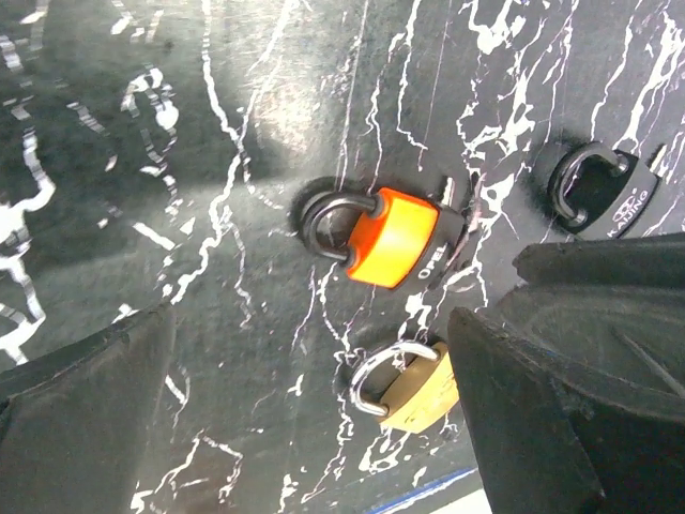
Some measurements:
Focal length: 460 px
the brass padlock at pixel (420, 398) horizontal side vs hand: Right
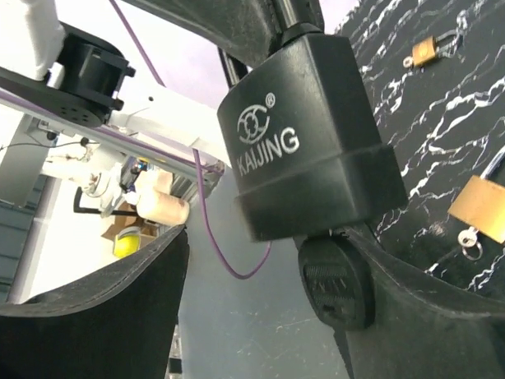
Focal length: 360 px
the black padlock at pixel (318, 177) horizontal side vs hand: Right
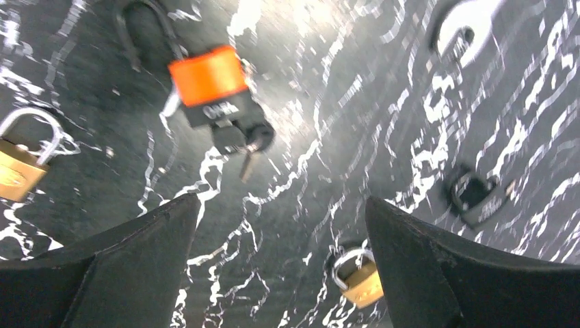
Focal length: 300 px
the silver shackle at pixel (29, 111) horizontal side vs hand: Left
